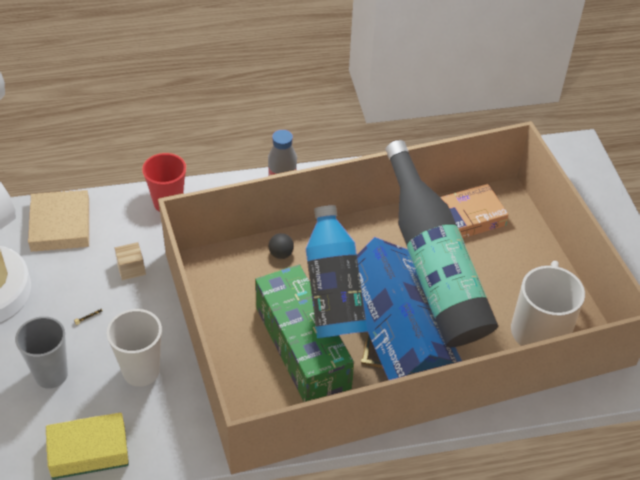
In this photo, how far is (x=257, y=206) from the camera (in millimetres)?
1617

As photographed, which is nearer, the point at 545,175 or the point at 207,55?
the point at 545,175

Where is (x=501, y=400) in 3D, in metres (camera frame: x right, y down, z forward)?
(0.252, 0.223, 1.473)

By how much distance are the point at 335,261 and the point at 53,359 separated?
398 millimetres

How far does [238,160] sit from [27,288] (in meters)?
1.56

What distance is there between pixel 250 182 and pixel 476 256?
0.37 metres

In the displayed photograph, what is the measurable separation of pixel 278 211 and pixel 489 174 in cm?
36.0

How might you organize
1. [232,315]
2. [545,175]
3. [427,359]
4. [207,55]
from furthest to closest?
[207,55] > [545,175] > [232,315] > [427,359]

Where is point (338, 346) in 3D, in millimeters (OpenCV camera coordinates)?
(25, 145, 1440)

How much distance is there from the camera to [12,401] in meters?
1.45

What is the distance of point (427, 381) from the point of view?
1.37m

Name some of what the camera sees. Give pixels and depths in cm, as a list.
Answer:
- block (130,260): 157.7 cm
- cup (136,337): 147.6 cm

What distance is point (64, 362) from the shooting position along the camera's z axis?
144.7 cm

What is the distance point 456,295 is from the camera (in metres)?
1.41

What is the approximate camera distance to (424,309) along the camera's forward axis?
1475 millimetres

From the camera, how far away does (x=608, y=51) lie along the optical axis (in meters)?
3.46

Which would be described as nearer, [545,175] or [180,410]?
[180,410]

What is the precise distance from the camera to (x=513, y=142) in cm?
169.5
